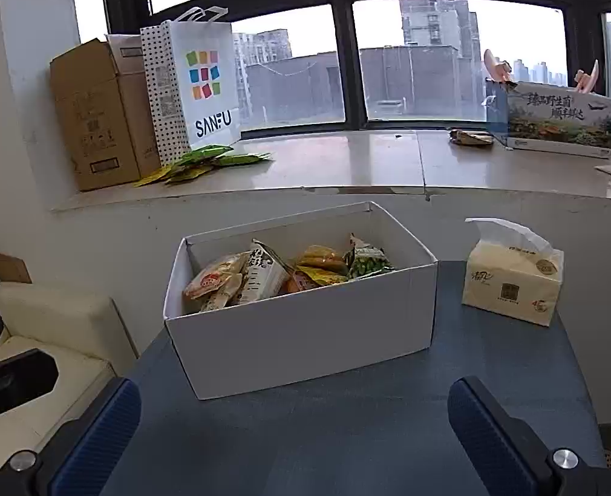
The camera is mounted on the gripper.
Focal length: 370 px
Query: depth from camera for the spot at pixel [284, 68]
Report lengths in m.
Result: 1.076 m
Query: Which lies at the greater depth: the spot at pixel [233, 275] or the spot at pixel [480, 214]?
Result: The spot at pixel [480, 214]
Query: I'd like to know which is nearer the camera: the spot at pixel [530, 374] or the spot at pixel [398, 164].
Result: The spot at pixel [530, 374]
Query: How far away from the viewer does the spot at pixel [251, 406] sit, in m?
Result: 0.377 m
